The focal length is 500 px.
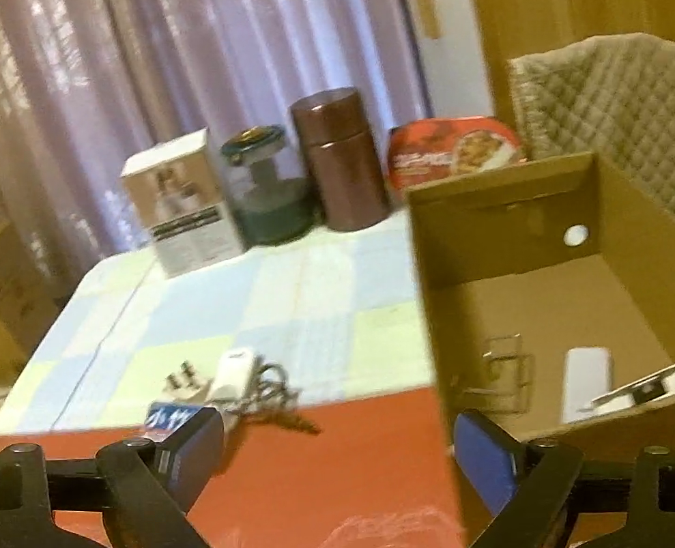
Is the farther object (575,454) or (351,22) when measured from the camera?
(351,22)

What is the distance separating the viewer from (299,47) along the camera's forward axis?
145.3 centimetres

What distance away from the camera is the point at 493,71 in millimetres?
725

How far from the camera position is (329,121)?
67.6 centimetres

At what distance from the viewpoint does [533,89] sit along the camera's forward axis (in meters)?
0.678

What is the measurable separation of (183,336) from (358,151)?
1.132 ft

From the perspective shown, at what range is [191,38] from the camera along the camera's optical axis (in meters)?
1.440

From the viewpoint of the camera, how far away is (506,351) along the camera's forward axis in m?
0.457

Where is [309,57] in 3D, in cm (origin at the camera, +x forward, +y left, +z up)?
(146.5, 8.5, 66.1)

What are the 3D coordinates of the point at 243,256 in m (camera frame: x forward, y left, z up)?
(0.772, 0.143, 0.026)

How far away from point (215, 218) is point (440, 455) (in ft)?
1.638

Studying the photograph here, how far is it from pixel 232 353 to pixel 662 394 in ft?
1.395

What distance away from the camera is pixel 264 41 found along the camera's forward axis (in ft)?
4.730

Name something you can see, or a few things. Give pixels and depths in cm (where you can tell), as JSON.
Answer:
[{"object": "wire clip", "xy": [508, 370]}, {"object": "open cardboard box", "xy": [600, 315], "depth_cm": 45.8}, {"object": "white bar", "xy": [583, 380], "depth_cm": 38.6}]

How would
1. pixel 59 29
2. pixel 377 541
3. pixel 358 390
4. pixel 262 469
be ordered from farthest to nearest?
pixel 59 29
pixel 358 390
pixel 262 469
pixel 377 541

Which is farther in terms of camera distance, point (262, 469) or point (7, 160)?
point (7, 160)

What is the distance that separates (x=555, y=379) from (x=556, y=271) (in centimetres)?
16.3

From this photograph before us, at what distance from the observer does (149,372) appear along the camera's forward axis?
585mm
